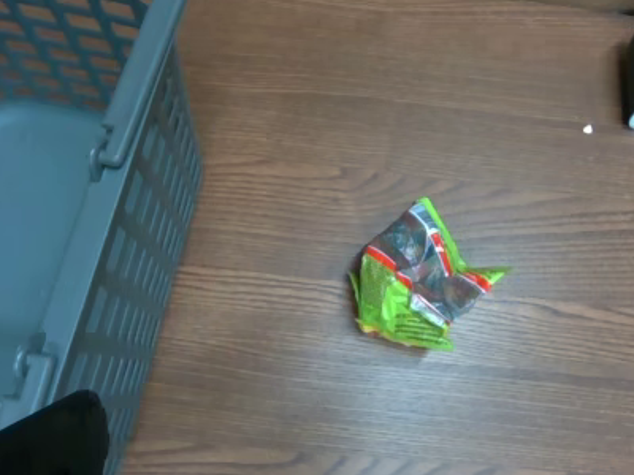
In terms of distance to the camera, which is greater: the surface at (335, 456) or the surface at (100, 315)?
The surface at (335, 456).
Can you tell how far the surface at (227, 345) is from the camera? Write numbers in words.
Fifty centimetres.
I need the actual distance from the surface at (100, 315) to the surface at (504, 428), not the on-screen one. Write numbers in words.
Thirty-seven centimetres.
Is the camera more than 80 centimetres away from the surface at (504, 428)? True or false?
False.
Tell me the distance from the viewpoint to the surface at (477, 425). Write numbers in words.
Forty-eight centimetres.
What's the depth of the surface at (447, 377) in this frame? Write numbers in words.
Forty-nine centimetres.
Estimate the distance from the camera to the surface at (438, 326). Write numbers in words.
Forty-six centimetres.
